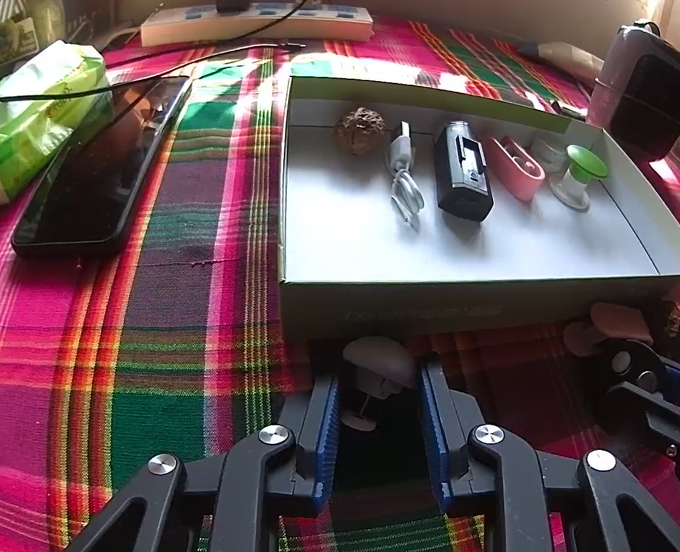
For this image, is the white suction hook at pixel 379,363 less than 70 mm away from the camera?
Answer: no
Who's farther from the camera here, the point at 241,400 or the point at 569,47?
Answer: the point at 569,47
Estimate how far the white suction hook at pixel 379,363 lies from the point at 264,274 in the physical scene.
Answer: 65 mm
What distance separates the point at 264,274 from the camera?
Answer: 152 mm
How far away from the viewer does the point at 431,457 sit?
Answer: 81 mm
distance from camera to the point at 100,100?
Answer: 208 mm
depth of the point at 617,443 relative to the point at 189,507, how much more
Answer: 51 mm
